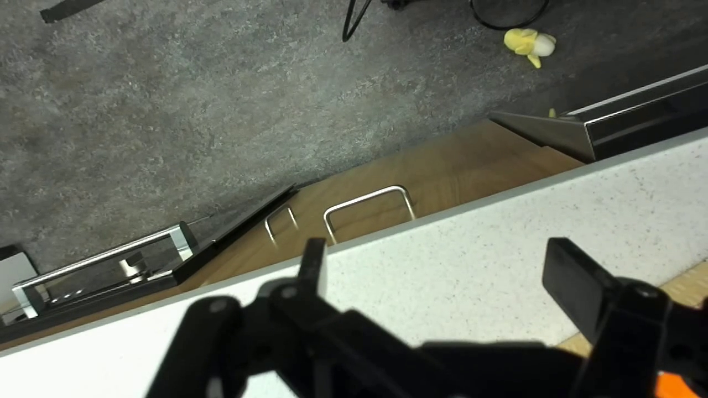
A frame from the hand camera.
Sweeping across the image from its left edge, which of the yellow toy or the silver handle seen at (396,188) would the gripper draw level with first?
the silver handle
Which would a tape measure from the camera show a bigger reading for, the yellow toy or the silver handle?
the yellow toy
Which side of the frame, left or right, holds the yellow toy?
right
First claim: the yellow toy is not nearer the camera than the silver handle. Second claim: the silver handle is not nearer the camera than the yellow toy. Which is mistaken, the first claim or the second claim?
the second claim
